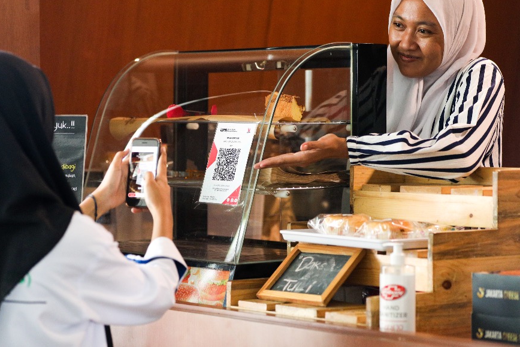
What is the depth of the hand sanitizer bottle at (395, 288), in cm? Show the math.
Opposite edges: (397, 244), (397, 332)
Real size ≈ 13.9 cm
Apparent size = 332 - 244 = 88 px
Focal length ≈ 1500 px
Depth = focal length * real size / apparent size = 1500 * 13.9 / 88 = 236.9 cm
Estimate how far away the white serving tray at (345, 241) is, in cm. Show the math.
Opposite edges: (281, 234), (428, 246)
Real size ≈ 24.8 cm
Apparent size = sqrt((428 - 281)^2 + (246 - 234)^2) = 147 px
Depth = focal length * real size / apparent size = 1500 * 24.8 / 147 = 253.1 cm
